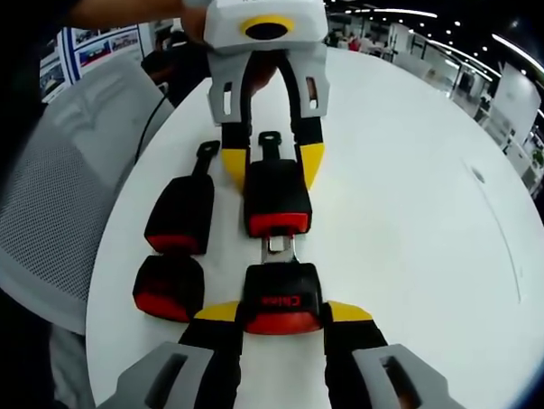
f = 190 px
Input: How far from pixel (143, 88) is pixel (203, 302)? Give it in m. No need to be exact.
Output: about 0.41 m
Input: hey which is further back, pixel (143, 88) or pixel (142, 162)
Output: pixel (143, 88)
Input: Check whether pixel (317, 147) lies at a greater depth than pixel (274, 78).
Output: no
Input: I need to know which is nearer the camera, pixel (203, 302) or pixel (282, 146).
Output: pixel (203, 302)
